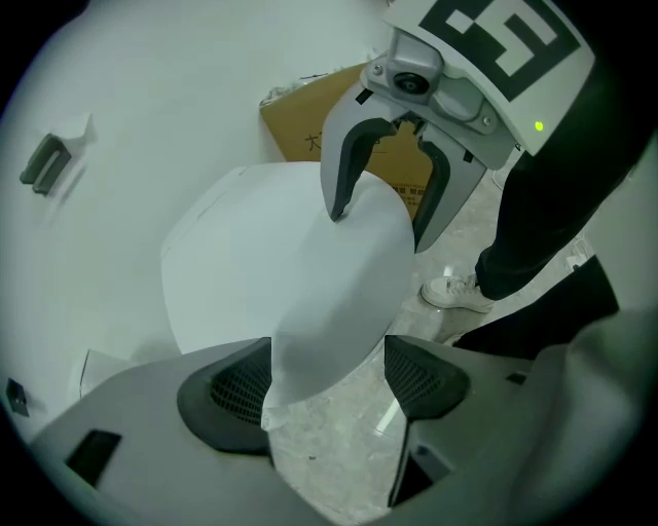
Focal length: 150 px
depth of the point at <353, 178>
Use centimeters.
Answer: Maybe 13 centimeters.
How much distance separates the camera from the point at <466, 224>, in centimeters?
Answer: It's about 60 centimeters away.
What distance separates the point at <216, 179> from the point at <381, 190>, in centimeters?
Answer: Just about 71 centimeters.
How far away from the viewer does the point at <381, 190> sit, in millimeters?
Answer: It's roughly 164 millimeters from the lens.
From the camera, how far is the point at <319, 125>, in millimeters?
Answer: Close to 492 millimeters.
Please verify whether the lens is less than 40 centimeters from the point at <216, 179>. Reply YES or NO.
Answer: NO
